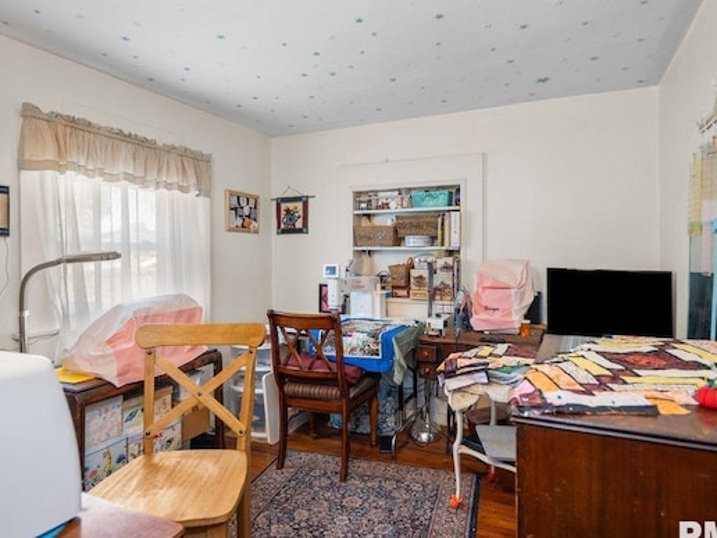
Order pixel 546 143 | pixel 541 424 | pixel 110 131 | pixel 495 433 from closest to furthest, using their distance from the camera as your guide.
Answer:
1. pixel 541 424
2. pixel 495 433
3. pixel 110 131
4. pixel 546 143

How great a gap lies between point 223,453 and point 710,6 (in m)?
2.58

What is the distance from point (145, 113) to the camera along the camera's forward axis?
270 centimetres

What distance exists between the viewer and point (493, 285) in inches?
112

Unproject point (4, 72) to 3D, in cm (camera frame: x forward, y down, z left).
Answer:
(204, -93, 168)

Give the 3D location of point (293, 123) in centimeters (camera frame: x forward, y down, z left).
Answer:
(340, -117, 52)

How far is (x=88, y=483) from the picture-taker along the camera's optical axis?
1943mm

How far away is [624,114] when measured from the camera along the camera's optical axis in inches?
106

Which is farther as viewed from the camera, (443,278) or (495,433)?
(443,278)

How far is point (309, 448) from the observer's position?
2774 mm

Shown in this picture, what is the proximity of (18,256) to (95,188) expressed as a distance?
1.74 feet

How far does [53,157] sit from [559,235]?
305 centimetres

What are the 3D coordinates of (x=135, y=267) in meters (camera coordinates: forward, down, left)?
(2.65, -0.01, 1.38)

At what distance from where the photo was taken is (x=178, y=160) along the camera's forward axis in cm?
288

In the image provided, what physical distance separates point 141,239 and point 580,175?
115 inches

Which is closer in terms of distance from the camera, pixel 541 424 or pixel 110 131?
pixel 541 424

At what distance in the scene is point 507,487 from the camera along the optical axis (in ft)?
7.27

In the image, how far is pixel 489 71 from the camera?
8.00 feet

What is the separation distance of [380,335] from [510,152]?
1.64 metres

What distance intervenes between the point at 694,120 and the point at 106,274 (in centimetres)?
314

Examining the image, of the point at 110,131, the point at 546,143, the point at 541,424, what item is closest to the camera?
the point at 541,424

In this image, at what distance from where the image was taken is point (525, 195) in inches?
118
